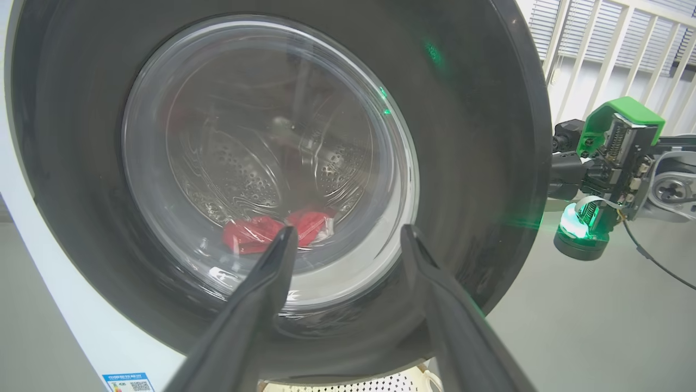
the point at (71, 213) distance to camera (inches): 9.8
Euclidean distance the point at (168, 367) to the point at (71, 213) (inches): 11.6
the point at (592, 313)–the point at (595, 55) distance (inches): 47.5
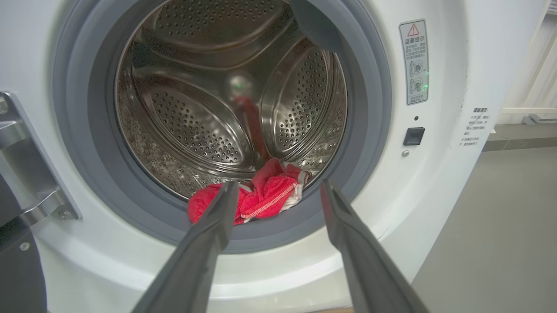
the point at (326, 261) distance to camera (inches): 12.6
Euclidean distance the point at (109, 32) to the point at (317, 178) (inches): 11.7
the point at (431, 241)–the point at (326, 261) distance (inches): 6.7
